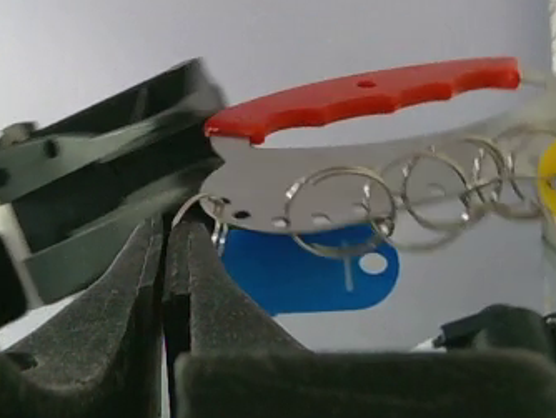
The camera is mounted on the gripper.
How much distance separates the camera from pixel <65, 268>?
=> Estimated at 25.2cm.
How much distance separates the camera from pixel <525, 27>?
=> Estimated at 69.4cm.
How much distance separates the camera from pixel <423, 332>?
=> Estimated at 80.3cm.
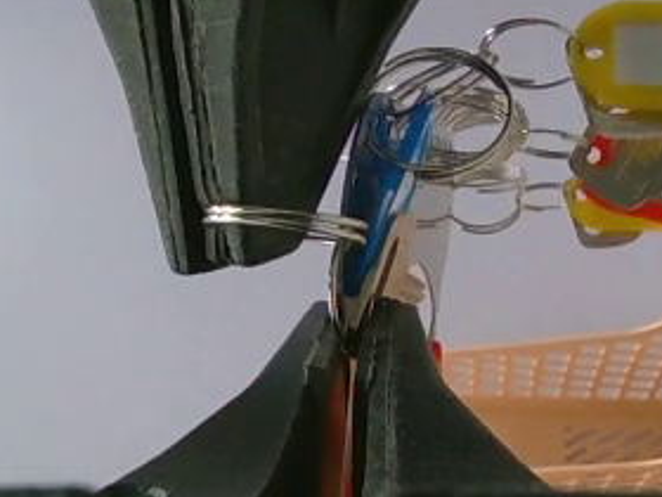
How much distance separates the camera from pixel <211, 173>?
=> Estimated at 12.6cm.
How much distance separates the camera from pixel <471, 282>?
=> Estimated at 73.3cm.
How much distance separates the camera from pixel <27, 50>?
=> Estimated at 89.9cm.
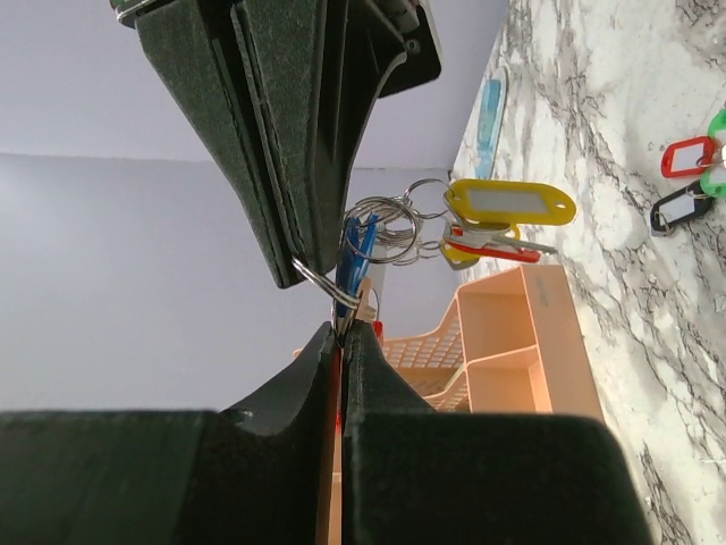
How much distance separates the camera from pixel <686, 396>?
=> Estimated at 27.1cm.
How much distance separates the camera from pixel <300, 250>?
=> Estimated at 12.0cm.
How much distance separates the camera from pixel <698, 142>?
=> Estimated at 25.8cm.
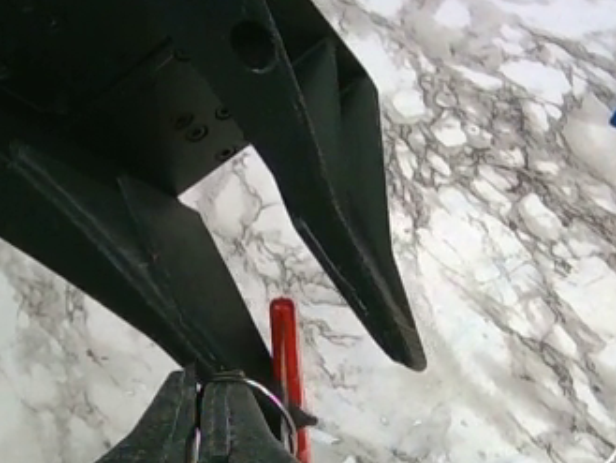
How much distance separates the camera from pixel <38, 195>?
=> Estimated at 14.6cm.
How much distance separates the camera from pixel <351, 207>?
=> Estimated at 16.7cm.
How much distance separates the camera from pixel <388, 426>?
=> Estimated at 38.3cm.
